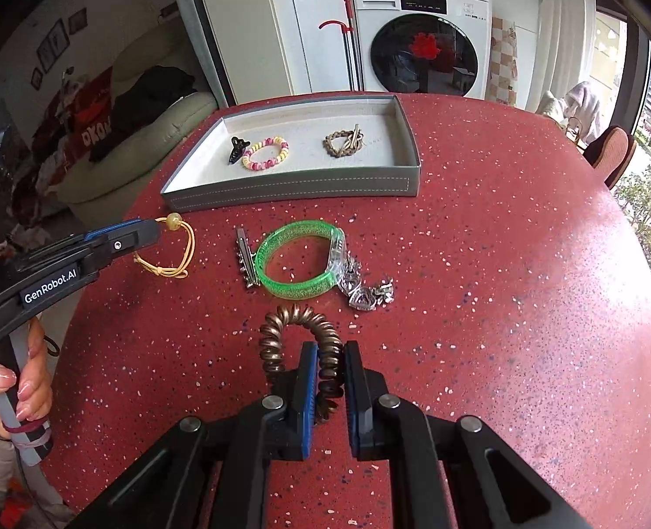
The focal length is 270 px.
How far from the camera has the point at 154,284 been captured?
0.237 meters

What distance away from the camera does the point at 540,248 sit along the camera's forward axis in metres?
0.194

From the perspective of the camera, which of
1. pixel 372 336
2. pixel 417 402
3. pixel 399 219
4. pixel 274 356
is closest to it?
pixel 274 356

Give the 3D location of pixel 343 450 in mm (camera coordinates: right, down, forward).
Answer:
(11, 112, 135)

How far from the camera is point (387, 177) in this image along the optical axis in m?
0.234

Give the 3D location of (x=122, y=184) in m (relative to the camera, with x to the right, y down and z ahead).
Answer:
(-0.883, -0.367, 0.895)

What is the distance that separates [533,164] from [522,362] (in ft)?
0.928

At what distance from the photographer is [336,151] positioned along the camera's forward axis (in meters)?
0.298

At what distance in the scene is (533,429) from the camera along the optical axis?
0.114m

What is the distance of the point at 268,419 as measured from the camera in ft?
0.212

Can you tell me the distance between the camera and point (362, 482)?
121mm

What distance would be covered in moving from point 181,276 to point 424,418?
24.0 cm

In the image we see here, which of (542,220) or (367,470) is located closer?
(367,470)

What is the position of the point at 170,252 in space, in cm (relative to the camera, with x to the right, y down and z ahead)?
(-17.0, -1.6, 26.0)

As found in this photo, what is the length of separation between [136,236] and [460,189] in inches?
11.48

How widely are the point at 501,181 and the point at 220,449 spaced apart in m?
0.338

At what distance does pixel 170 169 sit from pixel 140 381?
35.5 cm

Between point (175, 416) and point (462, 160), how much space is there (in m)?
0.391

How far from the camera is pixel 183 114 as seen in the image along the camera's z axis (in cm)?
80.1

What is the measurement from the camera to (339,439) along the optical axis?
0.140 m

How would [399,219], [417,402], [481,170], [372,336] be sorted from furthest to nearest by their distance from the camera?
[481,170] → [399,219] → [372,336] → [417,402]

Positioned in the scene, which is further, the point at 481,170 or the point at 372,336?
the point at 481,170
